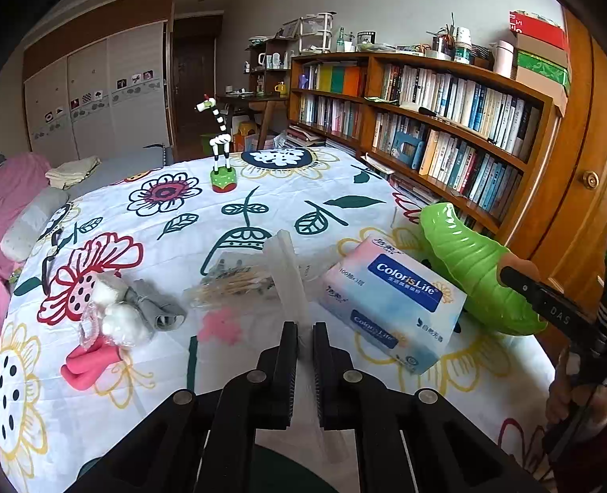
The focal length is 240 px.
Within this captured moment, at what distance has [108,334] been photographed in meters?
0.153

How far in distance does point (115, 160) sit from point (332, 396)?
245.4 centimetres

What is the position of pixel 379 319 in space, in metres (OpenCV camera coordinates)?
(0.060, 0.057, 0.180)

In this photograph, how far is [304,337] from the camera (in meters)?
0.121

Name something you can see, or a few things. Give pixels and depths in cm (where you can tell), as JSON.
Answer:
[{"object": "grey cloth", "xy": [159, 307], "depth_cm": 19.1}, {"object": "toy giraffe", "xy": [221, 145], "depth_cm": 35.3}, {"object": "flowered tablecloth", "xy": [167, 224], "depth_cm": 31.7}, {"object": "translucent white strip", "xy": [288, 272], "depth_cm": 13.7}, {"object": "tissue pack", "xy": [389, 299], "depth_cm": 18.7}, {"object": "pink roll", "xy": [88, 362]}]

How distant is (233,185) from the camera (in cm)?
39.6

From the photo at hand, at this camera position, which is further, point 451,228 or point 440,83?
point 440,83

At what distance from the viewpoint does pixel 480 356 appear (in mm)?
193

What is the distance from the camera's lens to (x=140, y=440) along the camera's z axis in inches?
1.52

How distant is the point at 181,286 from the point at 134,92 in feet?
11.655

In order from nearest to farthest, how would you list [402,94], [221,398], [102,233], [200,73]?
[221,398] < [102,233] < [402,94] < [200,73]

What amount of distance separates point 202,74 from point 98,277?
5.380 metres

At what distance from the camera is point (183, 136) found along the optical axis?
3.317 m

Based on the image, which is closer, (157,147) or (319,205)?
(319,205)

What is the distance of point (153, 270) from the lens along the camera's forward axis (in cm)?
25.1

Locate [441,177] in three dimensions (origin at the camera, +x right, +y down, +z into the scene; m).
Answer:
(0.569, -0.298, 0.872)

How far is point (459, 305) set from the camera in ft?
0.613

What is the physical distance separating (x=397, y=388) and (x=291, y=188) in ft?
1.112
